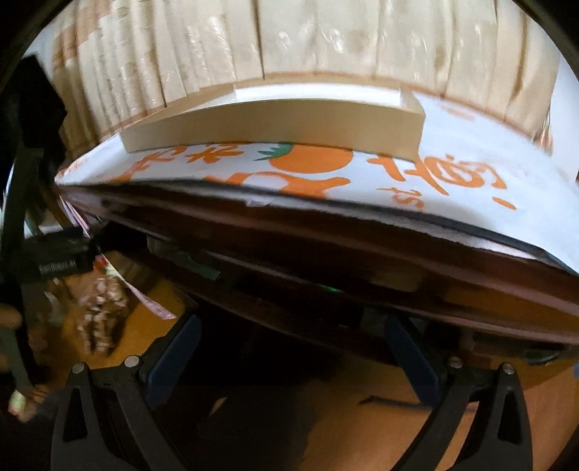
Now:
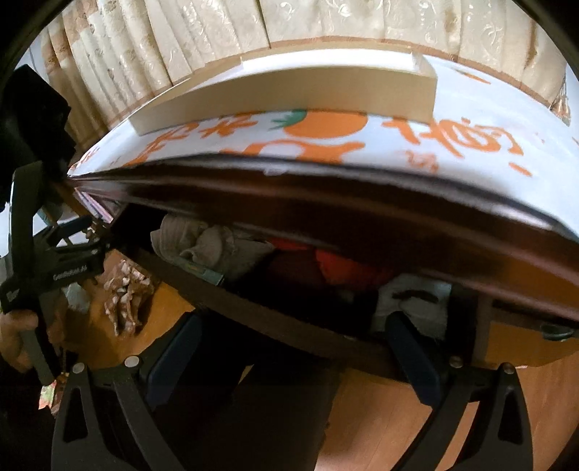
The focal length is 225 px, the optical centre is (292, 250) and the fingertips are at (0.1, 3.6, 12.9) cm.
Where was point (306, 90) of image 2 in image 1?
[295, 122]
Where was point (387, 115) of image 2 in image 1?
[373, 151]
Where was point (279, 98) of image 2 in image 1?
[267, 129]
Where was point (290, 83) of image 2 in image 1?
[281, 114]
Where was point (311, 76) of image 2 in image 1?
[302, 109]
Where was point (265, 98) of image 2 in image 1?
[253, 128]
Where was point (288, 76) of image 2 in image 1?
[279, 107]
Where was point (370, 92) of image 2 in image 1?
[358, 128]
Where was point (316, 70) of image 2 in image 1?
[307, 103]
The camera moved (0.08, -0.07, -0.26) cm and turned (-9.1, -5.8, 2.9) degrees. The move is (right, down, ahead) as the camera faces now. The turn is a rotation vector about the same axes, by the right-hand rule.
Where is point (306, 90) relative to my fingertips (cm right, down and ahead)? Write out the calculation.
Match in image 1: (295, 122)
Lens distortion: too large to triangulate
Depth by eye ≈ 13.0 cm
Right of the camera ≈ 1.0 cm
Down from the camera ≈ -11.4 cm
From the fingertips = (right, down, depth) - fingertips = (1.0, -11.4, 13.0) - (0.1, 3.6, 12.9) = (0.9, -15.0, 0.1) cm
Would the fingertips close on that exact spot? no
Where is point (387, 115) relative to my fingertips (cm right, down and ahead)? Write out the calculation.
Match in image 1: (373, 151)
Lens distortion: too large to triangulate
Depth by eye ≈ 11.9 cm
Right of the camera ≈ 6.3 cm
Down from the camera ≈ -9.0 cm
From the fingertips = (right, down, depth) - fingertips = (6.3, -9.0, 11.9) - (0.1, 3.6, 12.9) = (6.2, -12.6, -1.0) cm
Would the fingertips close on that exact spot? no
